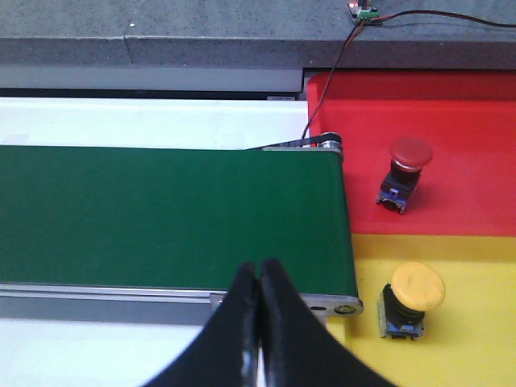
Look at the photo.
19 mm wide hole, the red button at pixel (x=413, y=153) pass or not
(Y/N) N
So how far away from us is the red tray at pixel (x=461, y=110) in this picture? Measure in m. roughly 0.522 m
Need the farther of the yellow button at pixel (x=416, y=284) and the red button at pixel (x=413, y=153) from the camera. the red button
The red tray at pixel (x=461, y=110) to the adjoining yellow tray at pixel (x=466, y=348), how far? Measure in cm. roughly 31.4 cm
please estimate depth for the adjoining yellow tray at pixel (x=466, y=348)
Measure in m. roughly 0.331 m
